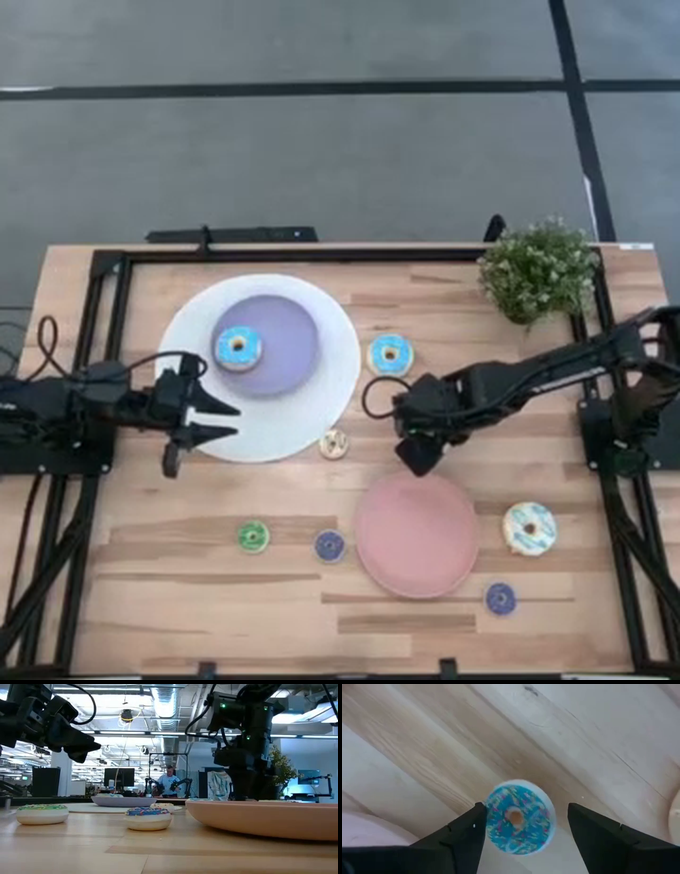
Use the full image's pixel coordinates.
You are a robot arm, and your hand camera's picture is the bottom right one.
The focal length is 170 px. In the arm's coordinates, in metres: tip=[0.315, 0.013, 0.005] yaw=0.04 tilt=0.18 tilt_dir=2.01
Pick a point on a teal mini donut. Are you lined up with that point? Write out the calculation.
Teal mini donut: pixel (518, 817)
Where the gripper would land: (528, 809)
Error right in the image ~ -0.005 m
Error up in the image ~ -0.002 m
Image right, in the arm's axes = (cos(yaw), sin(yaw)) = (cos(0.04), sin(0.04)) = (0.999, 0.040)
Image up, in the arm's axes = (-sin(yaw), cos(yaw)) = (-0.040, 0.999)
Move = error right * image right + error up * image up = -0.005 * (0.999, 0.040) + (-0.002) * (-0.040, 0.999) = (-0.005, -0.002) m
Goal = tip + move = (0.315, 0.013) + (-0.005, -0.002) = (0.310, 0.011) m
Distance to move = sqrt((-0.005)**2 + (-0.002)**2) = 0.005 m
Lined up (within 0.02 m)? 0.005 < 0.02, so yes
